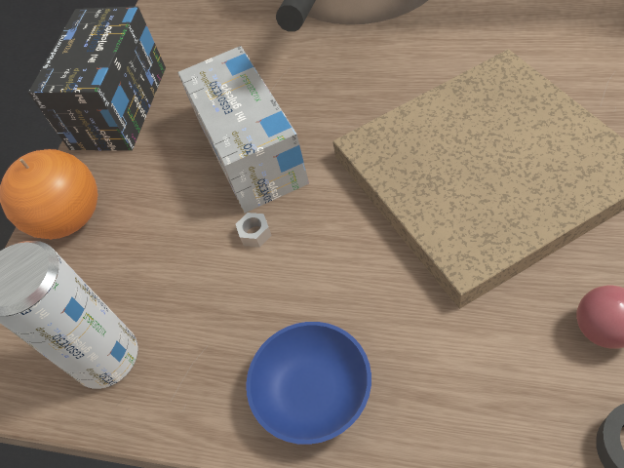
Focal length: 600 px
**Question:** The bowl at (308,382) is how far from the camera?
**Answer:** 0.434 m

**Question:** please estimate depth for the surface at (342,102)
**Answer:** 0.593 m

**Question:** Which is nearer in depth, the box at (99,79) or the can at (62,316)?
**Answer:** The can

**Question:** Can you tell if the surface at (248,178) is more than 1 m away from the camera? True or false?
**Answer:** False

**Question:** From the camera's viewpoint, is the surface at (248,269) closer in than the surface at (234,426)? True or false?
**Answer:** False

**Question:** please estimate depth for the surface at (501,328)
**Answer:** 0.439 m

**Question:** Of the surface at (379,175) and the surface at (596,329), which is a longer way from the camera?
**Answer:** The surface at (379,175)

